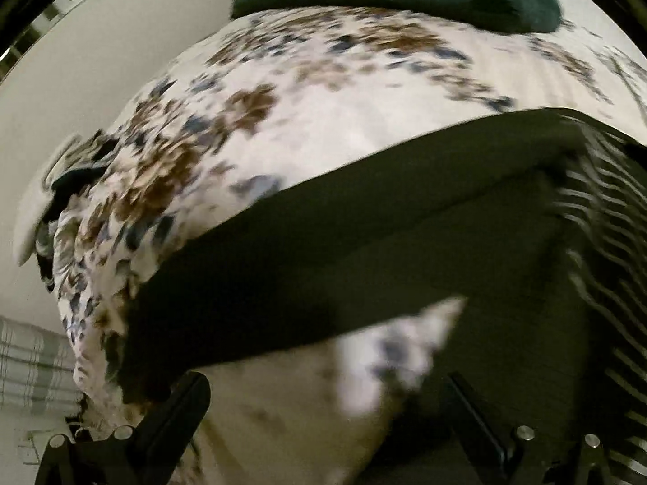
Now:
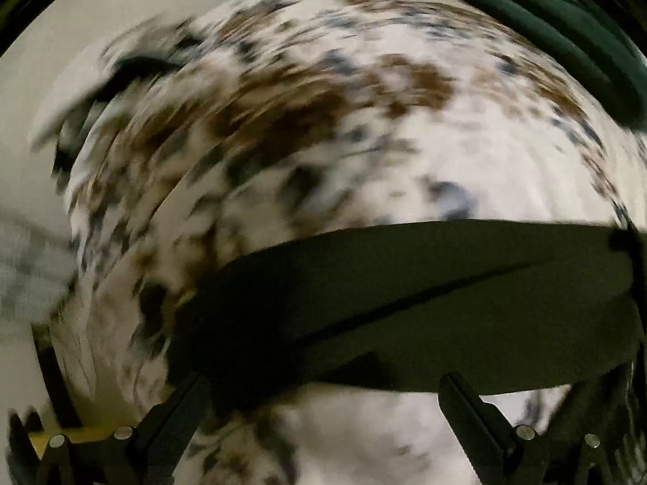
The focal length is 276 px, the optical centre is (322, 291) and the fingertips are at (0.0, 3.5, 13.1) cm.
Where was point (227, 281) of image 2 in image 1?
[137, 310]
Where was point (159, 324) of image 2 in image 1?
[117, 361]
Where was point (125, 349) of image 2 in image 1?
[102, 388]
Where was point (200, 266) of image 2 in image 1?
[124, 309]
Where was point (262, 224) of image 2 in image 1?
[146, 266]
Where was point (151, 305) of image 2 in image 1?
[111, 350]
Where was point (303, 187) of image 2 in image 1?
[164, 231]
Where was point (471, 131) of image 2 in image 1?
[287, 123]
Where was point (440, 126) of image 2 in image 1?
[256, 135]
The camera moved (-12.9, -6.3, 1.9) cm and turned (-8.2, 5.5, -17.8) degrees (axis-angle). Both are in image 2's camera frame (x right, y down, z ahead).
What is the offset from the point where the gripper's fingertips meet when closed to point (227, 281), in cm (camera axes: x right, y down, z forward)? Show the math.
Match in image 1: (137, 310)
Lens distortion: too large to triangulate
Estimated depth ≈ 18.6 cm
Right of the camera ≈ -6.7 cm
Down from the camera ≈ -0.7 cm
Offset = (right, down, depth) - fingertips = (-6.7, -0.7, 18.6) - (0.0, 3.5, 13.1) = (-6.7, -4.2, 5.5) cm
Is that point where the fingertips would close? no
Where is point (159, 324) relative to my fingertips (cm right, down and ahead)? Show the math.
Match in image 1: (117, 361)
Lens distortion: too large to triangulate
Estimated depth ≈ 20.5 cm
Right of the camera ≈ -13.9 cm
Down from the camera ≈ 2.8 cm
Offset = (right, down, depth) - fingertips = (-13.9, 2.8, 20.5) - (0.0, 3.5, 13.1) = (-13.9, -0.7, 7.4) cm
Is that point where the fingertips would close? no
